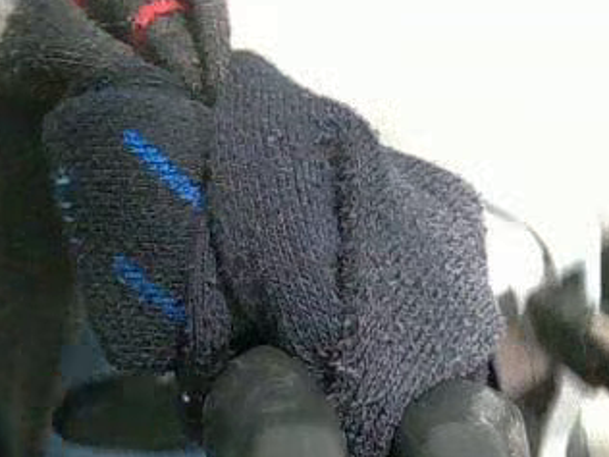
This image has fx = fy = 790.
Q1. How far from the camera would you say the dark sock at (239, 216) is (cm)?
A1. 9.8 cm

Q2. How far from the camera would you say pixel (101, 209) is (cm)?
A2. 10.5 cm

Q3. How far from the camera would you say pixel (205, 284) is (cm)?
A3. 9.8 cm

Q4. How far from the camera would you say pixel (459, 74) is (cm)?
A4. 26.1 cm

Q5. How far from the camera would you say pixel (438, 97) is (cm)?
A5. 26.6 cm

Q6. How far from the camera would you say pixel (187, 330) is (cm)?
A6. 9.8 cm

